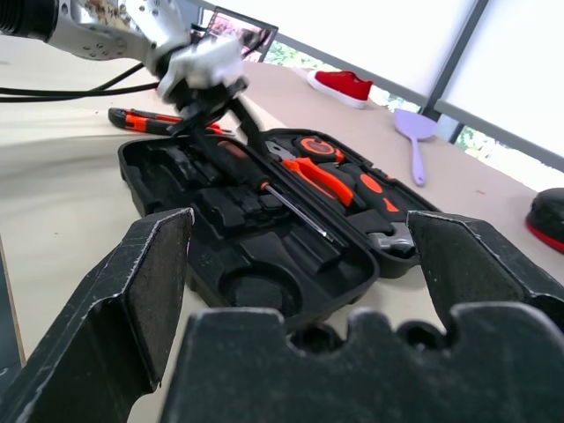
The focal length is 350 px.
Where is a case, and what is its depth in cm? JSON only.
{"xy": [256, 256], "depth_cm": 26.4}
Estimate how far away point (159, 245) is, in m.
0.074
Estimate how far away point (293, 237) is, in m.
0.296
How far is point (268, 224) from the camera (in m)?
0.307
